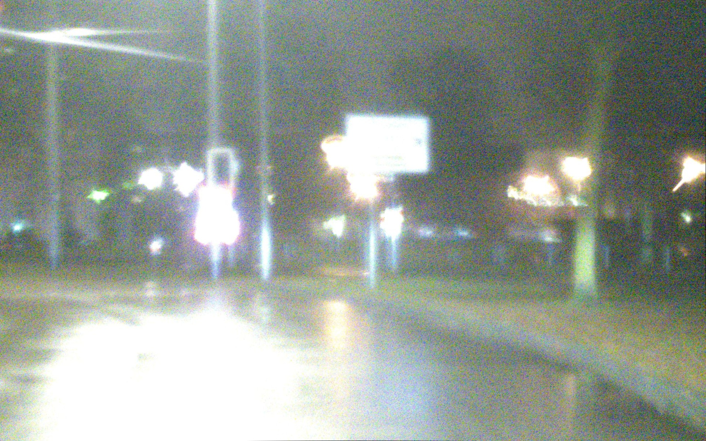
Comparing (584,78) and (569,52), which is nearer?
(569,52)

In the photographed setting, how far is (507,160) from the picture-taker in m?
24.6

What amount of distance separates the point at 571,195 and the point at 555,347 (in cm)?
573

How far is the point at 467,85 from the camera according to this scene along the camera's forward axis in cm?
2460

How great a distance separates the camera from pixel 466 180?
81.5 feet

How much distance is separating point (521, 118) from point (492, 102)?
664 mm

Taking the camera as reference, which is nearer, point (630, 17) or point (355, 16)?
point (630, 17)

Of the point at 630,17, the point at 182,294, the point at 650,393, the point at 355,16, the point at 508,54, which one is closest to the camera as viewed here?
the point at 650,393

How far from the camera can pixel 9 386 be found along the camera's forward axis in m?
11.0

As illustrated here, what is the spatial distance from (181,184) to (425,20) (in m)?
8.96

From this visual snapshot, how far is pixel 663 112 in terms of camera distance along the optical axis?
32831 millimetres

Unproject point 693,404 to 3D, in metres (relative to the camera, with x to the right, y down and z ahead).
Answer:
(2.63, 1.44, 9.67)

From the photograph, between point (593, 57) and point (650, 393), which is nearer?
point (650, 393)

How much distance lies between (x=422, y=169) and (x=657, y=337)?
32.0ft

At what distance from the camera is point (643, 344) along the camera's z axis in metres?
14.5

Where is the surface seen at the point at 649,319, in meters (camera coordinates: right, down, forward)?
(4.28, 1.48, 18.03)

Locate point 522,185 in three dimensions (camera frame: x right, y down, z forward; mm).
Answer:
(3351, -592, 24545)

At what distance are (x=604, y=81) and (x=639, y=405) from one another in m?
10.3

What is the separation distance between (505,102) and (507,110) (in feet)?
0.59

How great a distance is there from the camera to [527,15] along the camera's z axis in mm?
19770

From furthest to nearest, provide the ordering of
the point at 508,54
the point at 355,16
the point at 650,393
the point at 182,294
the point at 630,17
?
the point at 182,294 → the point at 355,16 → the point at 508,54 → the point at 630,17 → the point at 650,393

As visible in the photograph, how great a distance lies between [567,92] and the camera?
21689 mm

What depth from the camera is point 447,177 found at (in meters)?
24.8
